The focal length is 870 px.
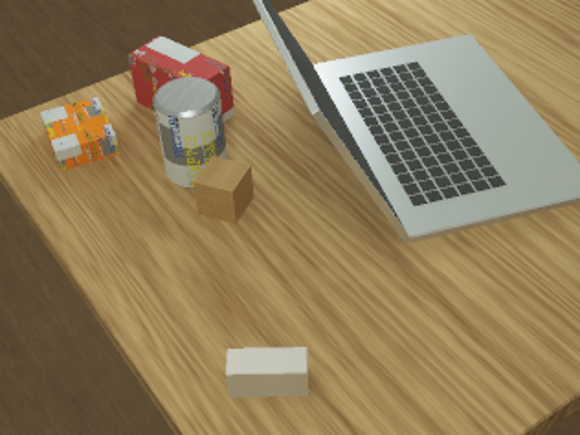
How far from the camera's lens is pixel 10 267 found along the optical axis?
222.9 cm

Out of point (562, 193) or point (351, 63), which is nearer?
point (562, 193)

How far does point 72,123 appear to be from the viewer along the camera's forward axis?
105.8 cm

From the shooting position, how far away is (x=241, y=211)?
967 mm

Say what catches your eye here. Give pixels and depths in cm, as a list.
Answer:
- box (79, 133): 104.4 cm
- laptop (432, 131): 104.8 cm
- can (189, 127): 94.3 cm
- block (267, 371): 77.0 cm

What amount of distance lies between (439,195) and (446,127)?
0.409 ft

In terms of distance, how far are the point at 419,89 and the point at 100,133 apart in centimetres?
40.5

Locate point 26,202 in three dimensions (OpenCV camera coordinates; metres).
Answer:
(-0.304, -0.017, 1.002)

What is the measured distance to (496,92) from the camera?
110.1cm

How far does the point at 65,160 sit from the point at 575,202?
59.1cm

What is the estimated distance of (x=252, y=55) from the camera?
1.207 m

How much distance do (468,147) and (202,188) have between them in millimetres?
320

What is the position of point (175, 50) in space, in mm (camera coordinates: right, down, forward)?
(-144, -210, 1088)

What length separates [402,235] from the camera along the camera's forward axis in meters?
0.915

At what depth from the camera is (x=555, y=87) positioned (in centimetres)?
112.5

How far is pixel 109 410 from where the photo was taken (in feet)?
6.230

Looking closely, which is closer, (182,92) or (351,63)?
(182,92)
